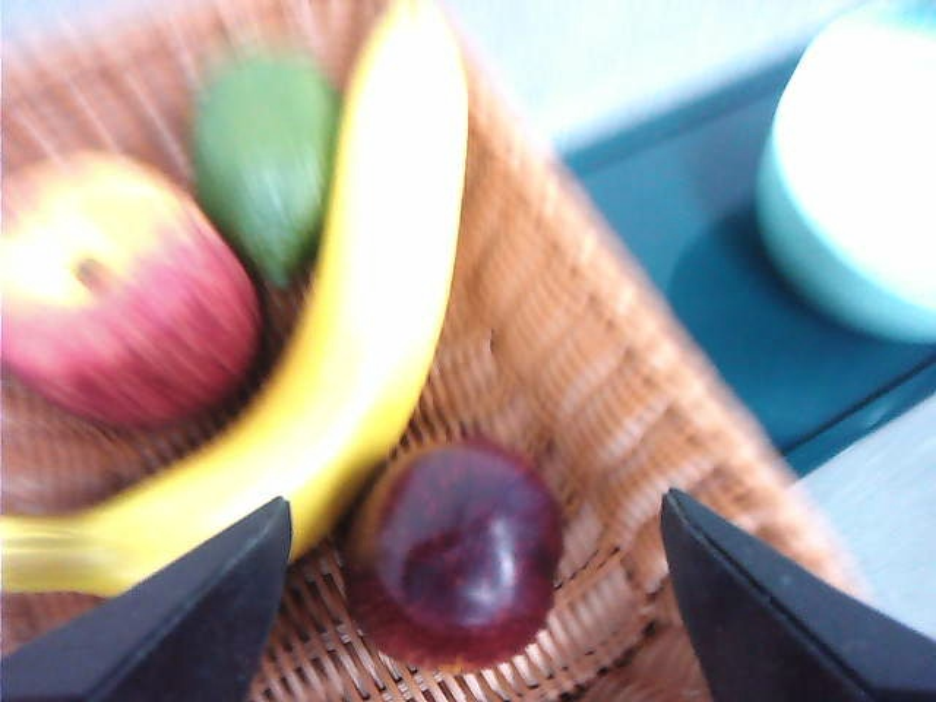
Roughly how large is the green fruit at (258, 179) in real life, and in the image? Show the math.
Real span ≈ 7.2 cm
Opposite edges: (248, 261), (274, 55)
Apparent span = sqrt((274 - 248)^2 + (261 - 55)^2) = 208 px
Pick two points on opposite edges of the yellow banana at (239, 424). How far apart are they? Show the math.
Real span ≈ 16.7 cm
Opposite edges: (110, 594), (466, 128)
Apparent span = sqrt((466 - 110)^2 + (594 - 128)^2) = 586 px
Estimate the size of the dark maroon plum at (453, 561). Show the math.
Real span ≈ 5.5 cm
Opposite edges: (453, 445), (453, 667)
Apparent span = 667 - 445 = 222 px
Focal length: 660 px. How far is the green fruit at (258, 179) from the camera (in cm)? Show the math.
Distance = focal length * real span / apparent span = 660 * 7.2 / 208 = 22.8 cm
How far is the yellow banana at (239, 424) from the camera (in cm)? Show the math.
Distance = focal length * real span / apparent span = 660 * 16.7 / 586 = 18.8 cm
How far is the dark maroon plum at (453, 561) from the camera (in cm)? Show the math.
Distance = focal length * real span / apparent span = 660 * 5.5 / 222 = 16.4 cm
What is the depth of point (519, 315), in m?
0.23
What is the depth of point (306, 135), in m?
0.22
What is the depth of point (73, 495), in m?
0.21
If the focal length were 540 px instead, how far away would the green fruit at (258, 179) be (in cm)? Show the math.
Distance = focal length * real span / apparent span = 540 * 7.2 / 208 = 18.7 cm
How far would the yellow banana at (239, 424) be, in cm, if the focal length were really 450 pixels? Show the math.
Distance = focal length * real span / apparent span = 450 * 16.7 / 586 = 12.8 cm
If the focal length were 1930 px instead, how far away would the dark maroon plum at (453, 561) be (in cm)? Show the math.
Distance = focal length * real span / apparent span = 1930 * 5.5 / 222 = 47.8 cm
